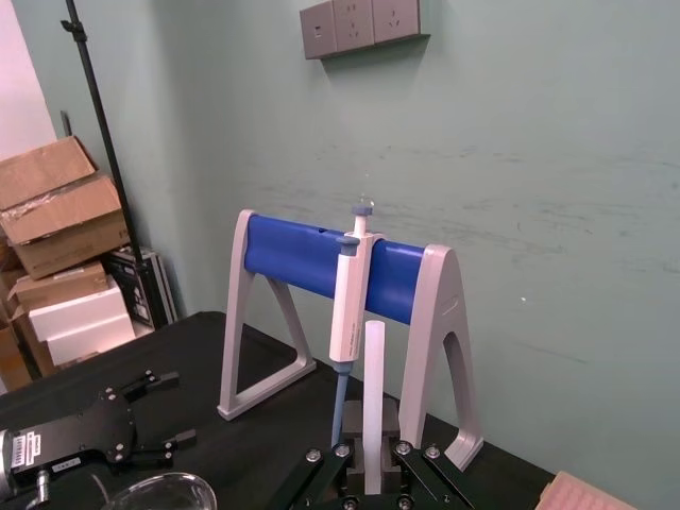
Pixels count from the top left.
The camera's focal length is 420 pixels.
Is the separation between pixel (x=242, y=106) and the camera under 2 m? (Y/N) Y
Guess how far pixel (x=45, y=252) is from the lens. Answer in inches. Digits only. 61.4
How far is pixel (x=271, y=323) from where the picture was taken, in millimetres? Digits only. 1300
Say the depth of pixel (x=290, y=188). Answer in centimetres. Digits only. 101.8
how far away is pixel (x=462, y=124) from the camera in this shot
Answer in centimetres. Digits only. 68.2
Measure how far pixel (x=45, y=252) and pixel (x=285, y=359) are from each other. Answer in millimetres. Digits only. 1351
